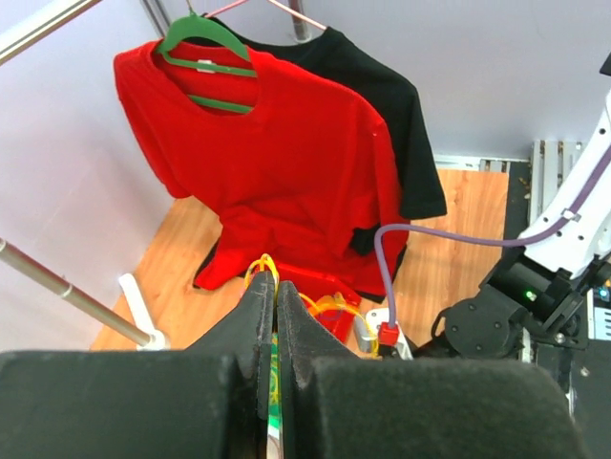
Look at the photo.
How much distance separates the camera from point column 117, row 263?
83 cm
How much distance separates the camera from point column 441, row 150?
93 cm
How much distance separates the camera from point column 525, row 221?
75 cm
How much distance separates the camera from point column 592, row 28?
64 cm
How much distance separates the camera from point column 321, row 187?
66 cm
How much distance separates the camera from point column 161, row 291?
83 cm
